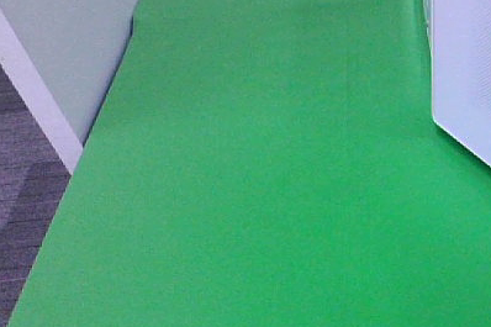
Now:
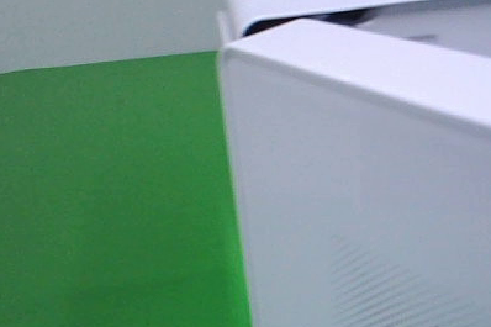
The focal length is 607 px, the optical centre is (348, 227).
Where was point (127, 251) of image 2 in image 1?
out of view
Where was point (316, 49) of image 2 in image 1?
out of view
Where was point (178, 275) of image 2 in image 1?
out of view
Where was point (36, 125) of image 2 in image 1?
out of view
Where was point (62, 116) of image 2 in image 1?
out of view
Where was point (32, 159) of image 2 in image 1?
out of view
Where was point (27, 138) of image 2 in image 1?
out of view
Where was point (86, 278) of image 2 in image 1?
out of view
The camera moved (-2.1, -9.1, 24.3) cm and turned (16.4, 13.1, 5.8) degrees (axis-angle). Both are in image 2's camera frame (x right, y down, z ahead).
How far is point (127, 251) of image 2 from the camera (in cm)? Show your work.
Match in image 1: out of view, so can't triangulate
Depth by eye ≈ 55.7 cm
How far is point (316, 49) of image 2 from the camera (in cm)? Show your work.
Match in image 1: out of view, so can't triangulate
Depth by eye ≈ 15.3 cm
